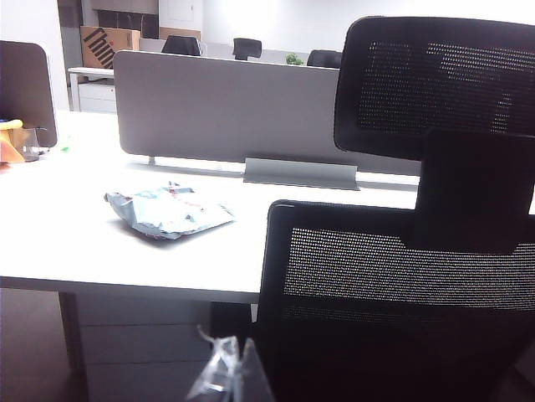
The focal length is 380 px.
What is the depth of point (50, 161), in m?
1.24
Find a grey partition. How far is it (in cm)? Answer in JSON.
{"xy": [216, 110], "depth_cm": 119.7}
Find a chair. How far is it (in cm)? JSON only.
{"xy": [400, 302], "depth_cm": 51.9}
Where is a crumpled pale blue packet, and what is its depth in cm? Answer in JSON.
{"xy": [166, 213], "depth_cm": 85.0}
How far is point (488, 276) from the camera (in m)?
0.50
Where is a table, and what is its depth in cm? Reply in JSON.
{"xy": [75, 243], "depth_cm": 77.3}
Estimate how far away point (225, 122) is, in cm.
121.4
